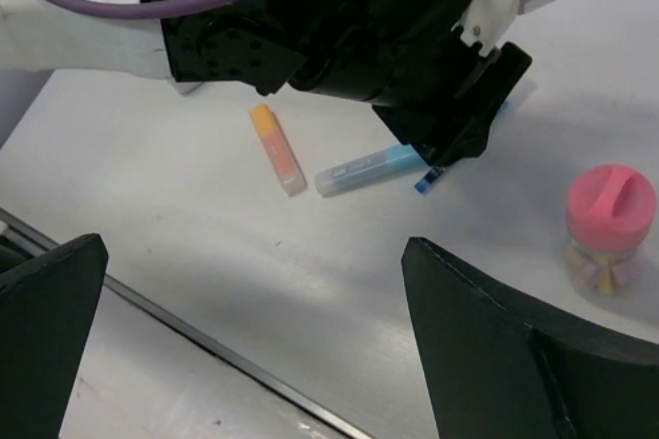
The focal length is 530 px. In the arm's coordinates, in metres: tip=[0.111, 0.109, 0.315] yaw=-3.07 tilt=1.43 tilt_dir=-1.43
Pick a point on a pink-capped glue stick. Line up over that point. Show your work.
Pink-capped glue stick: pixel (264, 120)
Where the gripper would land: (457, 399)
Offset right in the picture ≈ -0.150 m
Offset up in the picture ≈ 0.291 m
Picture right, in the arm's axes = (cos(yaw), sin(yaw)) = (cos(-3.07), sin(-3.07)) = (-0.997, -0.072)
Picture up, in the arm's axes = (-sin(yaw), cos(yaw)) = (0.072, -0.997)
Move = offset right * picture right + offset up * picture up = -0.150 * (-0.997, -0.072) + 0.291 * (0.072, -0.997) = (0.171, -0.279) m
Goal = tip + move = (0.111, 0.109) + (0.171, -0.279) = (0.282, -0.170) m
Length of the move = sqrt(0.171^2 + (-0.279)^2) = 0.327 m
Already lined up (within 0.02 m)? 0.327 >= 0.02, so no
